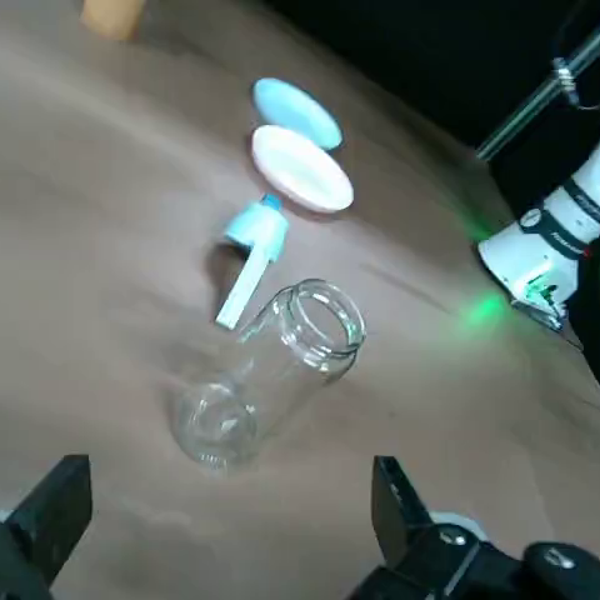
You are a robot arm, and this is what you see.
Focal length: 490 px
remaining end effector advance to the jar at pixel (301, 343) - 15 centimetres
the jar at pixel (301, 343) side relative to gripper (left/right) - right
